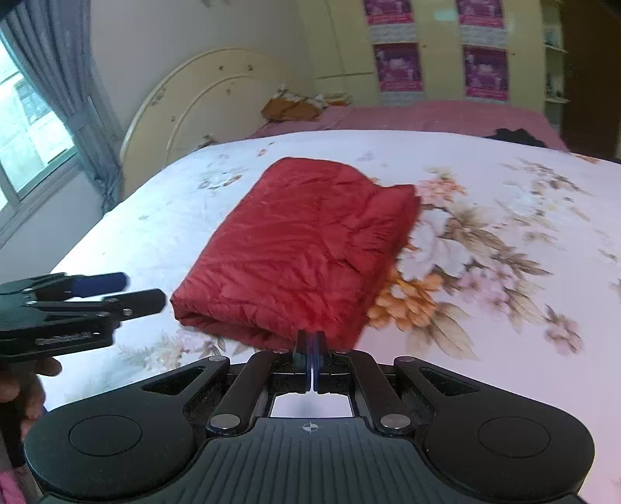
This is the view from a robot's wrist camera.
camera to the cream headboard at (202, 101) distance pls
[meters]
approximately 1.267 meters

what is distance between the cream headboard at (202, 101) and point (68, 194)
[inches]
approximately 32.0 inches

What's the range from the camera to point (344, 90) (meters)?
approximately 2.196 meters

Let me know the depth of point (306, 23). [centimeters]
approximately 181.8 centimeters

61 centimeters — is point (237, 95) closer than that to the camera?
no

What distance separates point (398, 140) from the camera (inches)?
approximately 23.6 inches

